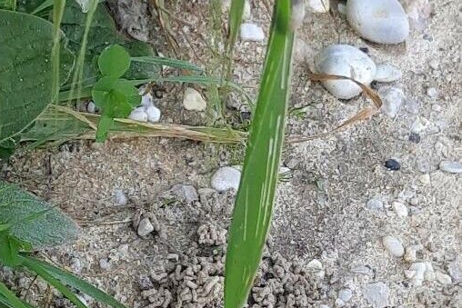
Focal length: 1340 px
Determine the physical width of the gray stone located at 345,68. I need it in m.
~0.018 meters.

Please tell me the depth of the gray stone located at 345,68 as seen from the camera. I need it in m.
~0.474 meters.

